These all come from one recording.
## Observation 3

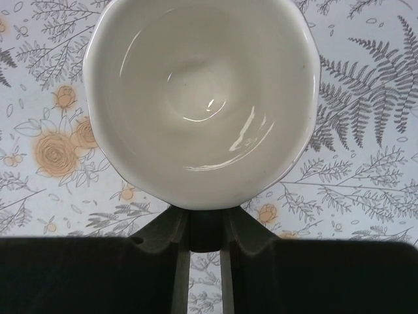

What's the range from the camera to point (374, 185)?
Depth: 24.6 cm.
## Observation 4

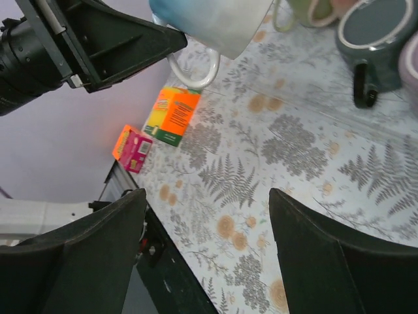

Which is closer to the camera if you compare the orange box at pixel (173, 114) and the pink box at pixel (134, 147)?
The nearer one is the orange box.
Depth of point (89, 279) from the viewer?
That's 8.1 cm.
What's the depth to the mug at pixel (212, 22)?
19.7 cm.
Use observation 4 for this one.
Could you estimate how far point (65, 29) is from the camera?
Estimated at 20.4 cm.
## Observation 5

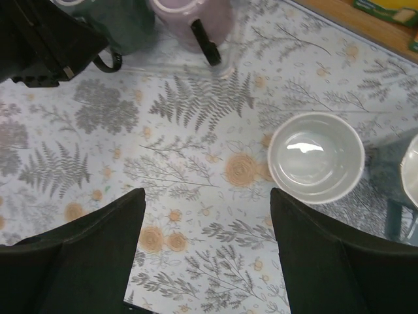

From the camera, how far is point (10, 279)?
About 5.2 cm.
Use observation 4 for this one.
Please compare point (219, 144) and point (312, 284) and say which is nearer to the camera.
point (312, 284)
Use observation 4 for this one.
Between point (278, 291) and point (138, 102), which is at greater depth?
Point (138, 102) is farther.
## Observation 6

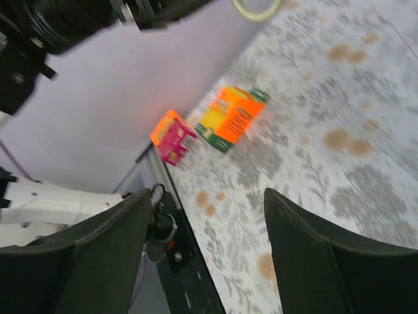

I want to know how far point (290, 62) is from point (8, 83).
I'd say 50.6 cm.
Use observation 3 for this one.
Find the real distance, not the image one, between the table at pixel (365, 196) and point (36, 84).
Somewhere around 33.0 cm.
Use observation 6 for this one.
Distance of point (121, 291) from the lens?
10.2 cm or so.
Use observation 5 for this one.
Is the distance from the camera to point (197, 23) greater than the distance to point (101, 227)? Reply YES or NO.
YES
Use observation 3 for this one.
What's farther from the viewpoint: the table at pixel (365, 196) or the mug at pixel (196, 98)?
Farther: the table
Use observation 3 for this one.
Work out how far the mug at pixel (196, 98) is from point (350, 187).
Estimated: 20.1 cm.
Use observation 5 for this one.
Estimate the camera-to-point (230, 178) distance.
Approximately 35.5 cm.
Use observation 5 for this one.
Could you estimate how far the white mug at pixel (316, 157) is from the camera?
32.3 cm.
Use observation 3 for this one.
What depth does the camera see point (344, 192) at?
I'd say 24.8 cm.
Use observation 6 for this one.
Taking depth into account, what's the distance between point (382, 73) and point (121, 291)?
~48.8 cm
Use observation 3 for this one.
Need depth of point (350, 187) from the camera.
24.7 cm, roughly.
